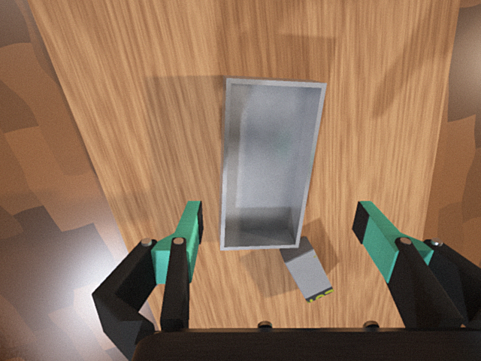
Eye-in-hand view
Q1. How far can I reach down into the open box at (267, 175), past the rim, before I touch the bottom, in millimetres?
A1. about 22 millimeters

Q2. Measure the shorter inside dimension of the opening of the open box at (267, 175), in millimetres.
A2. about 56 millimeters

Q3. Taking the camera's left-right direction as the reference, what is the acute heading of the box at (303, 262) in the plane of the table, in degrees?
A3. about 63 deg

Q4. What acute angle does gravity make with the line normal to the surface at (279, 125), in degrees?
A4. about 0 deg

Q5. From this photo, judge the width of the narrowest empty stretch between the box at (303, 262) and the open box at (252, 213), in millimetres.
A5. about 13 millimeters

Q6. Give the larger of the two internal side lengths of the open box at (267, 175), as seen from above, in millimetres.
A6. about 118 millimeters

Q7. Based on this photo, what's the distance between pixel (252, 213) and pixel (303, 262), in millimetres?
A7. about 60 millimeters

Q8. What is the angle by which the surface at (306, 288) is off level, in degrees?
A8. about 0 deg

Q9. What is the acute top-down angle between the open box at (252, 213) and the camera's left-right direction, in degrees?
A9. about 87 deg

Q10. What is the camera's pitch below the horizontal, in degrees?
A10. about 64 deg

